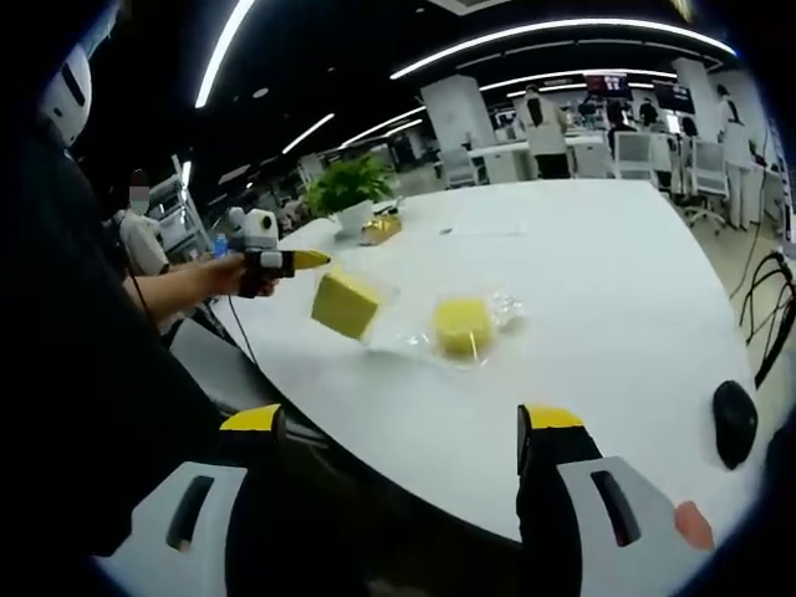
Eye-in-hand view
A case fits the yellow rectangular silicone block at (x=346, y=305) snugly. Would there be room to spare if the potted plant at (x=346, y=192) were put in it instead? no
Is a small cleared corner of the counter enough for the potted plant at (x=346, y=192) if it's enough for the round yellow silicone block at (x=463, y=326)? no
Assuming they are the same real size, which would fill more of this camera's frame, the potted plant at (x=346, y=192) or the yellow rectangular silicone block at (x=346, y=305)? the yellow rectangular silicone block
